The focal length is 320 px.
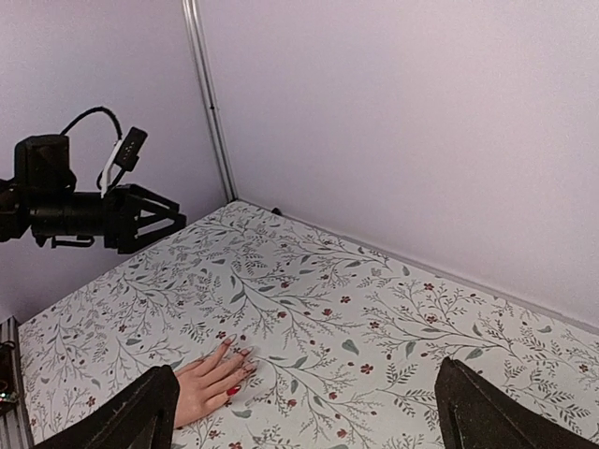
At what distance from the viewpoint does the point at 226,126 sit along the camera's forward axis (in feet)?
2.757

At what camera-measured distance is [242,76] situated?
27.56 inches

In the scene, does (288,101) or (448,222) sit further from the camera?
(288,101)

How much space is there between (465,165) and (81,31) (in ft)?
2.772

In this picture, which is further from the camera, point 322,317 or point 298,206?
point 298,206

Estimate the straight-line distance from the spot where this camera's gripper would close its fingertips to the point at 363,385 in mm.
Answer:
333

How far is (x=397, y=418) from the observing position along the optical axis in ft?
1.061

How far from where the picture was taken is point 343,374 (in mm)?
394

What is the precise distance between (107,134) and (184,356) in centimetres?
55.5

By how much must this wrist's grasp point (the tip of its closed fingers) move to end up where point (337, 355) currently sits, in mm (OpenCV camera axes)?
(50, 136, 330)

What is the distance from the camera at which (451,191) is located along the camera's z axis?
477mm

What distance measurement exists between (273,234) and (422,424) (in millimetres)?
515

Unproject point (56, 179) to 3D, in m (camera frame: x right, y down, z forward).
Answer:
(-0.282, -0.050, 0.292)

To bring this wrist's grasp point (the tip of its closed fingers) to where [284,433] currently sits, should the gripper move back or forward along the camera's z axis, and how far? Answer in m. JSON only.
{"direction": "forward", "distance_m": 0.235}

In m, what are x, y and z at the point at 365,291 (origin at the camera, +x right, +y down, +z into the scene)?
(0.110, 0.117, 0.527)

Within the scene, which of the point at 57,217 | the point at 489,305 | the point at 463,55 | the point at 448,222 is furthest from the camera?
the point at 448,222

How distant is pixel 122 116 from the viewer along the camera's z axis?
2.210ft

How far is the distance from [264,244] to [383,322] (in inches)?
12.94

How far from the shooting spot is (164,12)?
2.145 ft

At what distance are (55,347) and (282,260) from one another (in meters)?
0.510

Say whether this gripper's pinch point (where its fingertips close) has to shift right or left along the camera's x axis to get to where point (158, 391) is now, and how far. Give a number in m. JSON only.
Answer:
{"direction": "left", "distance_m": 0.045}

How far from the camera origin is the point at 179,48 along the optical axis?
72.0cm

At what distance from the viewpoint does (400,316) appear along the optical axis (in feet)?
1.530

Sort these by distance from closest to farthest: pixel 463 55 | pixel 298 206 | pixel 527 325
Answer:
1. pixel 463 55
2. pixel 527 325
3. pixel 298 206

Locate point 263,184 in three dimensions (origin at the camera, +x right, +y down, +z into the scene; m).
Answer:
(-0.099, -0.101, 0.840)

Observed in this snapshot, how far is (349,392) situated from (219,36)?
2.630 feet

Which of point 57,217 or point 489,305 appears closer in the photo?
point 57,217
